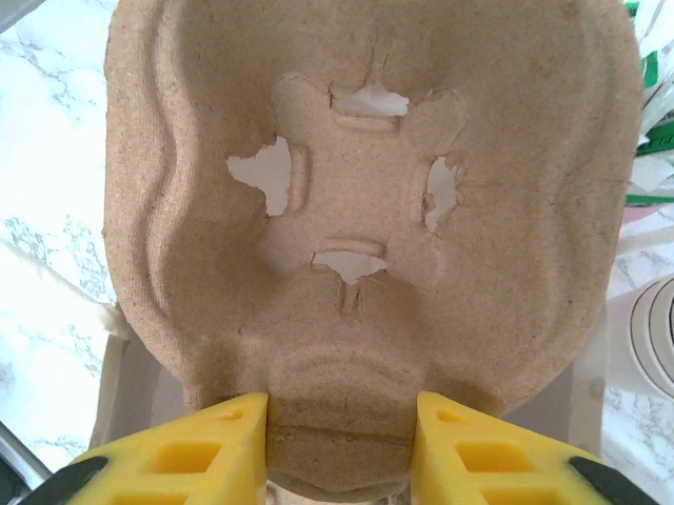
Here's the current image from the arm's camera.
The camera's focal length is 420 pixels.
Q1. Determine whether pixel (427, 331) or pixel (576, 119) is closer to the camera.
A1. pixel (576, 119)

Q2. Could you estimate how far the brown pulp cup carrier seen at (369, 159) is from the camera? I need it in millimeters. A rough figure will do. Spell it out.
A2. one hundred ten millimetres

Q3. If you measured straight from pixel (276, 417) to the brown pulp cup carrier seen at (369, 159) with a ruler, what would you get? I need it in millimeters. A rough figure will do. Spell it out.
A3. sixty-seven millimetres

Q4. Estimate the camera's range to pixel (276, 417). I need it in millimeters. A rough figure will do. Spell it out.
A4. eighty-eight millimetres

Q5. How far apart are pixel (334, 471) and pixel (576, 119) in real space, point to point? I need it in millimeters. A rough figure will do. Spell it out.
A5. eighty-six millimetres

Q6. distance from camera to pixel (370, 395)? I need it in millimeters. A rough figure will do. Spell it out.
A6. eighty-eight millimetres

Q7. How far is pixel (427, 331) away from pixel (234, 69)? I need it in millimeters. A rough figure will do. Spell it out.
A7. seventy-five millimetres

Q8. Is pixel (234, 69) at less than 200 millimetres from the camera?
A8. yep

